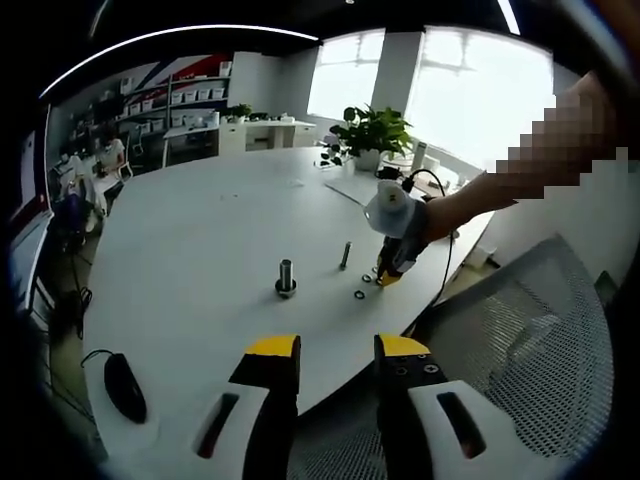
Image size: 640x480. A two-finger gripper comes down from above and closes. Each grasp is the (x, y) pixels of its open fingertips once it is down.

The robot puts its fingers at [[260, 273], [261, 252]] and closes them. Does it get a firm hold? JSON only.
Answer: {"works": false, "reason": "misses"}

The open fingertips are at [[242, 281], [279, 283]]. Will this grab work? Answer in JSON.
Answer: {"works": false, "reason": "finger_hits_object"}

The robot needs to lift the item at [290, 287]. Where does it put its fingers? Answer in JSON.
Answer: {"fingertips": [[272, 278], [299, 277]]}

